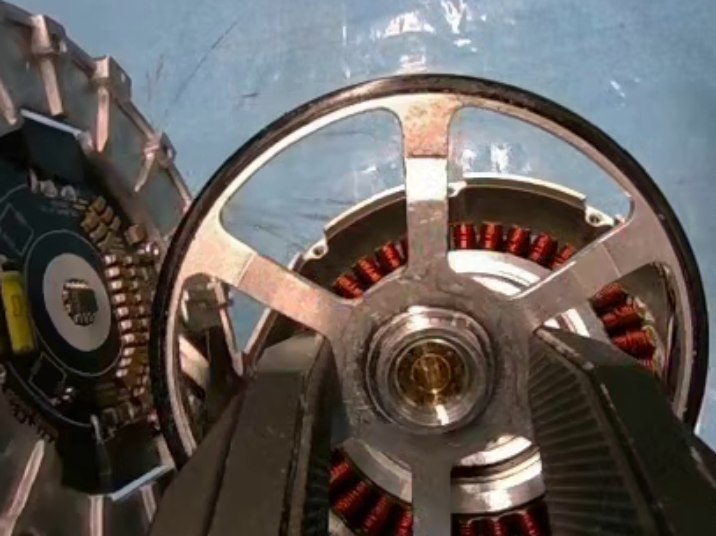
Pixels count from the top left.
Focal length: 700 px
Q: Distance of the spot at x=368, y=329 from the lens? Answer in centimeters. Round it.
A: 10
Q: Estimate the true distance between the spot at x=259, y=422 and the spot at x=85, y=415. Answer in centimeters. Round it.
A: 4
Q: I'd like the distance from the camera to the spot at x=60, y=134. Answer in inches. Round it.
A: 5
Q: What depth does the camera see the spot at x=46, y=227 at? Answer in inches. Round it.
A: 4
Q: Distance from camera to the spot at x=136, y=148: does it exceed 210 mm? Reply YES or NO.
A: NO
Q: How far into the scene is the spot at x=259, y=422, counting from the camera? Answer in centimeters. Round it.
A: 8
